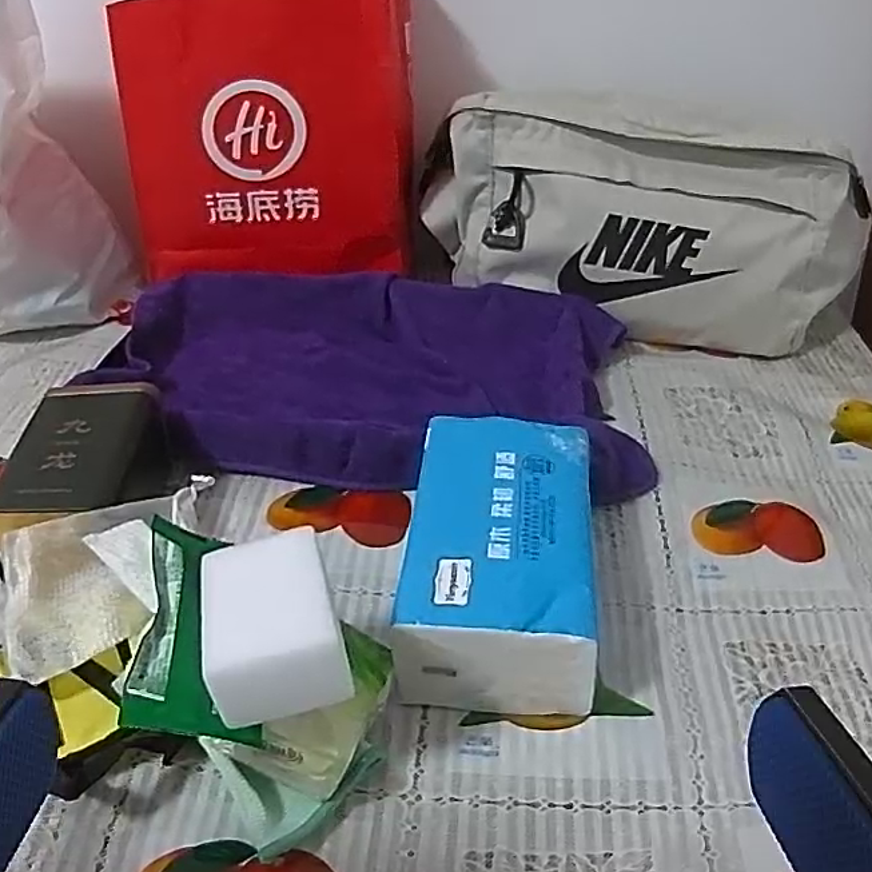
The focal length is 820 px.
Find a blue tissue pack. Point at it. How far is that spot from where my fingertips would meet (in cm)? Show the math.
Where the fingertips would meet: pixel (411, 678), depth ~ 12.9 cm
Blue tissue pack: pixel (494, 596), depth ~ 34.3 cm
Forward = object depth - fingertip depth = 34.3 - 12.9 = 21.4 cm
Right of the fingertips ~ 3.7 cm
Down from the fingertips ~ 2.4 cm
Total distance = sqrt(forward**2 + right**2 + down**2) = sqrt(21.4**2 + 3.7**2 + 2.4**2) = 21.8 cm
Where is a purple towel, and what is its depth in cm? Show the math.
Pixel: (317, 379)
Edge pixels: (100, 366), (597, 393)
Apparent size = sqrt((597 - 100)**2 + (393 - 366)**2) = 498 px
Physical size ~ 35.3 cm
Depth = focal length * physical size / apparent size = 820 * 35.3 / 498 = 58.1 cm
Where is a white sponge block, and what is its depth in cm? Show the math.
Pixel: (271, 638)
Edge pixels: (201, 645), (332, 612)
Apparent size = sqrt((332 - 201)**2 + (645 - 612)**2) = 135 px
Physical size ~ 4.9 cm
Depth = focal length * physical size / apparent size = 820 * 4.9 / 135 = 29.8 cm
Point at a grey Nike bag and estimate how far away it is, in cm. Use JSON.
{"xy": [703, 229], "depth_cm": 59.0}
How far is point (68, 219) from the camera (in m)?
0.629
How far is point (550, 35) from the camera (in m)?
0.670
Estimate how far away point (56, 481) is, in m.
0.405
